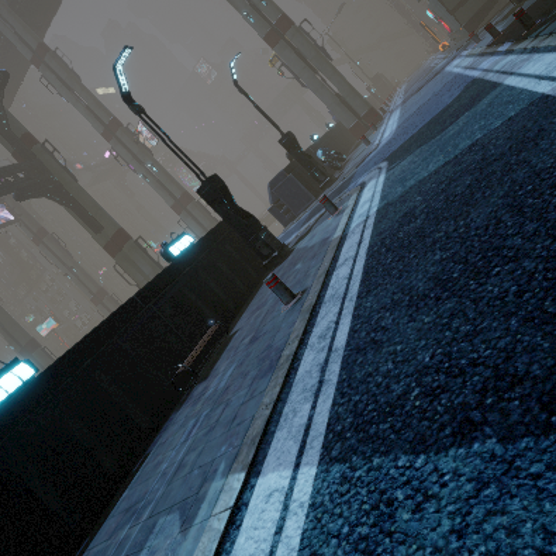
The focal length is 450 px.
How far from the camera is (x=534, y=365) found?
2.44 metres

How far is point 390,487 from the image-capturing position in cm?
245

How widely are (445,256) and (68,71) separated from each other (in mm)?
41998

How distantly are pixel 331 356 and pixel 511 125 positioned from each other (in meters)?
4.10

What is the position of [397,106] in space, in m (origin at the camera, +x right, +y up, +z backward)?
(7.51, 11.11, -30.12)

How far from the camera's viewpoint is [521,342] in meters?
2.65

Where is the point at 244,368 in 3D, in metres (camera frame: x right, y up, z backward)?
(-0.52, -1.29, -6.49)

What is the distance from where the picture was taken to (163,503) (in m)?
4.58

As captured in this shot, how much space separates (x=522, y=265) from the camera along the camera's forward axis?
10.7 ft

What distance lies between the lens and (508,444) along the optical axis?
2157 millimetres

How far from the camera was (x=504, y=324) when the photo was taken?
2.89 meters

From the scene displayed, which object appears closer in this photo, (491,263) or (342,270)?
(491,263)

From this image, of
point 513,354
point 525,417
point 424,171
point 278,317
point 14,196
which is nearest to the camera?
point 525,417

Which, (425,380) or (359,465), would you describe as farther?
(425,380)

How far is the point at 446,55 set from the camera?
33.2 meters

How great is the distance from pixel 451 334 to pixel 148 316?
21.3 feet

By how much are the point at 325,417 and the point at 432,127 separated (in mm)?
9628

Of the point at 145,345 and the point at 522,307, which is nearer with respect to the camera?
the point at 522,307

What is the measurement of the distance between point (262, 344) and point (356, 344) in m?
2.77

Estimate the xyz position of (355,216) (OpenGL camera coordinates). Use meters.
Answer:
(1.57, 1.31, -9.77)

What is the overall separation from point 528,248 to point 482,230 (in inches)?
34.4

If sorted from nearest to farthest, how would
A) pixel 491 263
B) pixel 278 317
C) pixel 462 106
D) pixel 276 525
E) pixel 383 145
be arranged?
pixel 276 525
pixel 491 263
pixel 278 317
pixel 462 106
pixel 383 145

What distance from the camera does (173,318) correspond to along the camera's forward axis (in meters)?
9.03
